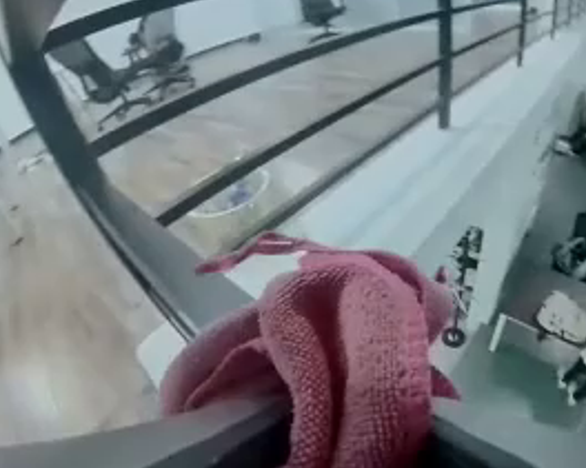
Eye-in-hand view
depth from camera for the point at (378, 218) about 102 centimetres
Work out how far the point at (496, 342) is from the camera's viewpoint. about 317 centimetres
What's the as-the-crow-flies distance from the point at (560, 409) to the point at (507, 80)? about 316 centimetres
How far apart are the point at (496, 342) and the point at (540, 158) in real space, point to point? about 238 centimetres
Estimate how far from the lens the point at (507, 80) is. about 173 centimetres
The point at (547, 207) or the point at (560, 409): which one is farther away from the camera? the point at (547, 207)
Is the point at (538, 327) further away from the camera than the point at (540, 158)? True or false? false
